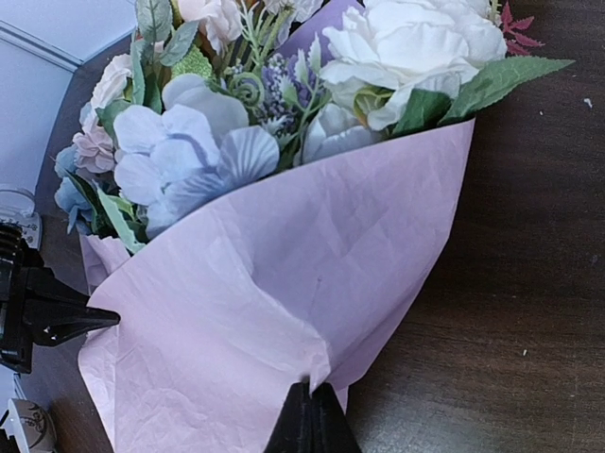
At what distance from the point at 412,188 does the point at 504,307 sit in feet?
0.26

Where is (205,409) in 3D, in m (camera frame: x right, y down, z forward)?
(-0.063, 0.114, 0.169)

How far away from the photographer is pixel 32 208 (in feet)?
1.29

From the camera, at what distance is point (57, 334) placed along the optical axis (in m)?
0.20

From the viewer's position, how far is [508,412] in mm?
116

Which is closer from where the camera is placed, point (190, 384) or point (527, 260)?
point (527, 260)

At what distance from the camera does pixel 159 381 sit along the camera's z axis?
0.610 feet

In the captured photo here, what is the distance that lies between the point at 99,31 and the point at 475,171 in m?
0.62

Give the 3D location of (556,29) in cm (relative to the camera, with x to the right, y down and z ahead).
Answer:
(15.3, -12.0, 12.9)

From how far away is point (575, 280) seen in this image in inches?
4.46

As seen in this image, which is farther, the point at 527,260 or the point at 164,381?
the point at 164,381

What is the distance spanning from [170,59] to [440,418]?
238 mm

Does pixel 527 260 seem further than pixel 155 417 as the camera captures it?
No

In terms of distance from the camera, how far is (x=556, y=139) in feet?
0.41

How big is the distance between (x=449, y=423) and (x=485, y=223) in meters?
0.10

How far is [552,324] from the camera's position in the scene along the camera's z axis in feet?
0.38

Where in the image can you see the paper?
[284,283]

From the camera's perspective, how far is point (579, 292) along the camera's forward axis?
0.366ft
